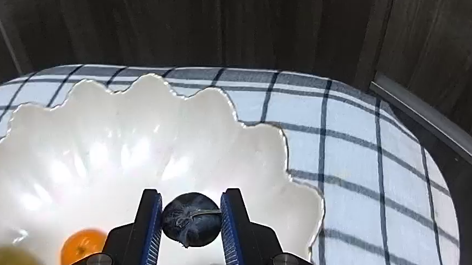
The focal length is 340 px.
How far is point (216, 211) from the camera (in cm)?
11.3
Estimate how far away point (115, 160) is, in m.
0.298
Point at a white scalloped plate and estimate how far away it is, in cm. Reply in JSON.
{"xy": [72, 166], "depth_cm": 29.1}
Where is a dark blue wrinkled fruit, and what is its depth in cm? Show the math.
Position in the image: (190, 218)
Opposite edges: (190, 192), (192, 246)
Size in the image = √((192 - 190)² + (246 - 192)²) = 54 px
Physical size ≈ 1.9 cm
Depth = focal length × physical size / size in the image = 340 × 1.9 / 54 = 12.0 cm
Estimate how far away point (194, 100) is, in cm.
28.1
